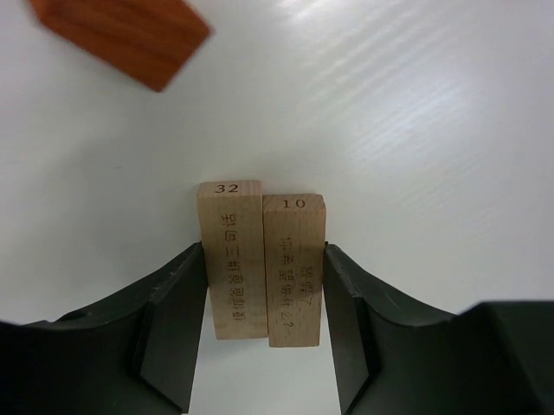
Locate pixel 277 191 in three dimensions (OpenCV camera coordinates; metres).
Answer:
(-0.001, -0.007, 0.142)

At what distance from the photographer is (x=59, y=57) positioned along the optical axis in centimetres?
11.1

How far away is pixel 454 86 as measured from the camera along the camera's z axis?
0.130 metres

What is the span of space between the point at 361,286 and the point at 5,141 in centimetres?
13.3

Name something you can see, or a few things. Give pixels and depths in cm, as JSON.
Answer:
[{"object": "red-brown block", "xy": [122, 39], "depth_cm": 9.9}]

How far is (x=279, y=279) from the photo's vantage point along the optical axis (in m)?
0.142

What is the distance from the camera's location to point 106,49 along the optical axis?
4.03 inches

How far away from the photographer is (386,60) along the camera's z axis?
12.3 centimetres

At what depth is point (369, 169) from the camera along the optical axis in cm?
14.2

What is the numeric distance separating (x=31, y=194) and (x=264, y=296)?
0.101 m

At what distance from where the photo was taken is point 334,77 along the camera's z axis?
124 millimetres

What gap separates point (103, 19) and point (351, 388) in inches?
4.76

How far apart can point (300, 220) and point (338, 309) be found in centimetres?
3.8

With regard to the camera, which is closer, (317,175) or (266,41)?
(266,41)

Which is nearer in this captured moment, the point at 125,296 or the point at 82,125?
the point at 125,296

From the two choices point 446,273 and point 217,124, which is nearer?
point 217,124

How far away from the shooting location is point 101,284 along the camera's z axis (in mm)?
153

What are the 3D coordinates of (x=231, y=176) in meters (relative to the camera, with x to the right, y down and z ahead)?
(-0.020, -0.013, 0.137)
